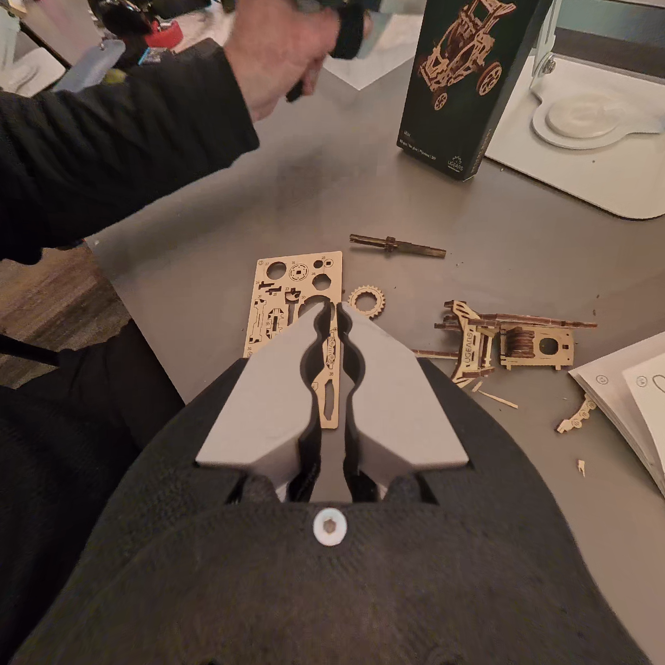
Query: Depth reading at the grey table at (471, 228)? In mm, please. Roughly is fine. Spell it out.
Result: Two hundred seventy millimetres
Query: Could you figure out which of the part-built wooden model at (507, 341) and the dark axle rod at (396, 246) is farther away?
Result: The dark axle rod
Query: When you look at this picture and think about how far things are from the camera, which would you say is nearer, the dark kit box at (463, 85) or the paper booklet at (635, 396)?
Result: The paper booklet
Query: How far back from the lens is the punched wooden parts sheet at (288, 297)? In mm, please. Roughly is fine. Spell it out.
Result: Two hundred seventy-seven millimetres
